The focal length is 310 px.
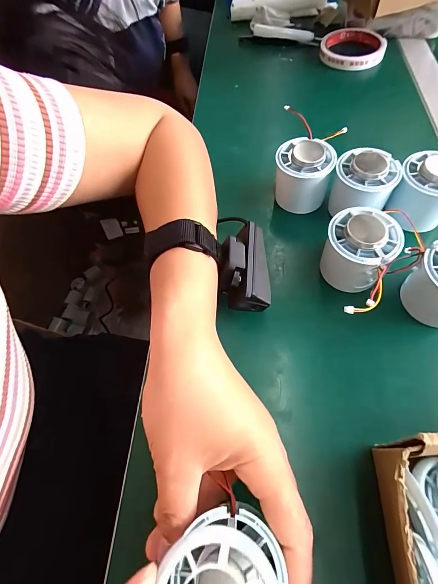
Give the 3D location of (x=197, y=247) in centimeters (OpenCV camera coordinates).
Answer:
(-1.5, -3.2, 21.8)

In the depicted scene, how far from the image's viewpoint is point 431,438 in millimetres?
155

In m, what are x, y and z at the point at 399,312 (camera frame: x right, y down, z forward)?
(0.152, 0.016, 0.260)

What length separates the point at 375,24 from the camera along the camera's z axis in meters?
0.436

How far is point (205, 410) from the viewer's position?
16.8 cm

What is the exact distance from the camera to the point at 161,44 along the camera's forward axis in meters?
0.559

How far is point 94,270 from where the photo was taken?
3.659 ft

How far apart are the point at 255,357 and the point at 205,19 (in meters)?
0.885

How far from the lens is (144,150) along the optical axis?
298 mm

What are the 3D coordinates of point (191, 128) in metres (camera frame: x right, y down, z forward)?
(-0.028, -0.167, 0.306)

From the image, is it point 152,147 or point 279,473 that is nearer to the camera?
point 279,473

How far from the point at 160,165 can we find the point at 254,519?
0.982 feet

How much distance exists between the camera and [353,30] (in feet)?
1.472

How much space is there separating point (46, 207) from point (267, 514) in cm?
26.3

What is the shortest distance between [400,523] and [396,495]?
0.42 inches

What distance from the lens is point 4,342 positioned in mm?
217

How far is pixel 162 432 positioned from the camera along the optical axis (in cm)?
17.1

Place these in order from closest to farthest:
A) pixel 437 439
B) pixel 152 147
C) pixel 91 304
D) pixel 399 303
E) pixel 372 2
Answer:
pixel 437 439, pixel 399 303, pixel 152 147, pixel 372 2, pixel 91 304

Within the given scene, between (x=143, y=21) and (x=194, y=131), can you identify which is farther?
(x=143, y=21)

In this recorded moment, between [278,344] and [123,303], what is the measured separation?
86.4 centimetres

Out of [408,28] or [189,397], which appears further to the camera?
[408,28]

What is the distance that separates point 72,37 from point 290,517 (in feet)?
1.885

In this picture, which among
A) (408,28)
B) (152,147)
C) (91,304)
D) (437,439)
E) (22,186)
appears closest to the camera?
(437,439)
